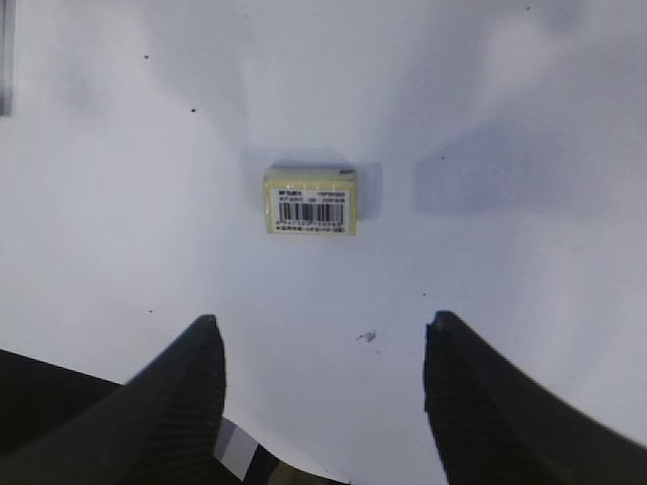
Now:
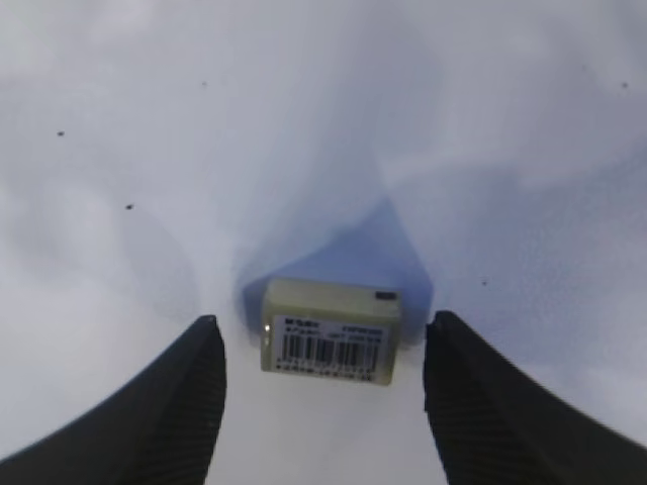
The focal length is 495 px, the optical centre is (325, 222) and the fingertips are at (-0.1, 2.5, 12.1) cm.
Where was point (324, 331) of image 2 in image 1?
[306, 197]
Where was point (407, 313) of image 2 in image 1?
[362, 182]
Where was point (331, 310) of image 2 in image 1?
[309, 183]
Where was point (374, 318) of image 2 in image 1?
[339, 186]
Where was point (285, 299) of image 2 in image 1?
[278, 178]
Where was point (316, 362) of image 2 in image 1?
[303, 221]
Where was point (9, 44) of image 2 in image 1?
out of view
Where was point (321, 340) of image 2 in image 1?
[304, 204]
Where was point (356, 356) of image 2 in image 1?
[329, 213]
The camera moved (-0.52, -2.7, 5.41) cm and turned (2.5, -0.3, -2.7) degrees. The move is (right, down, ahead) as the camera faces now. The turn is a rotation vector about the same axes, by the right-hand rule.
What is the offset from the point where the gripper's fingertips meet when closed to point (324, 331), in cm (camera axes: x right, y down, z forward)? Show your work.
Match in image 1: (306, 197)
Lens distortion: small
With the camera's turn undone = (306, 197) rotated by (-2.5, 0.3, 2.7) degrees = (309, 218)
Parallax in y = 218 - 331 = -113 px
Pixels from centre = 218 - 222 = -4 px
Depth = (focal length × move down - pixels from centre × move ahead) / parallax = (495 × (-2.7) - (-4) × 5.41) / (-113) = (-1336.5 - (-21.64)) / (-113) = -1314.86 / (-113) = 11.6 cm
Right of the camera = (x - centre x) × depth / focal length = (324 - 325) × 11.6 / 495 = 0.0 cm
Down from the camera = (y - centre y) × depth / focal length = (331 - 222) × 11.6 / 495 = 2.6 cm
Offset = (right, down, depth) - fingertips = (0.0, 2.6, 11.6) - (-0.1, 2.5, 12.1) = (0.1, 0.1, -0.5) cm
Between the fingers? yes
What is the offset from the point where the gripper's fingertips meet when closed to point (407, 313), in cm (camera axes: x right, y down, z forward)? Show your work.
Match in image 1: (362, 182)
Lens distortion: small
With the camera's turn undone = (362, 182) rotated by (-2.5, 0.3, 2.7) degrees = (366, 205)
Parallax in y = 205 - 313 = -108 px
Pixels from centre = 205 - 222 = -17 px
Depth = (focal length × move down - pixels from centre × move ahead) / parallax = (495 × (-2.7) - (-17) × 5.41) / (-108) = (-1336.5 - (-91.97)) / (-108) = -1244.53 / (-108) = 11.5 cm
Right of the camera = (x - centre x) × depth / focal length = (407 - 325) × 11.5 / 495 = 1.9 cm
Down from the camera = (y - centre y) × depth / focal length = (313 - 222) × 11.5 / 495 = 2.1 cm
Offset = (right, down, depth) - fingertips = (1.9, 2.1, 11.5) - (-0.1, 2.5, 12.1) = (2.0, -0.4, -0.6) cm
Between the fingers? maybe
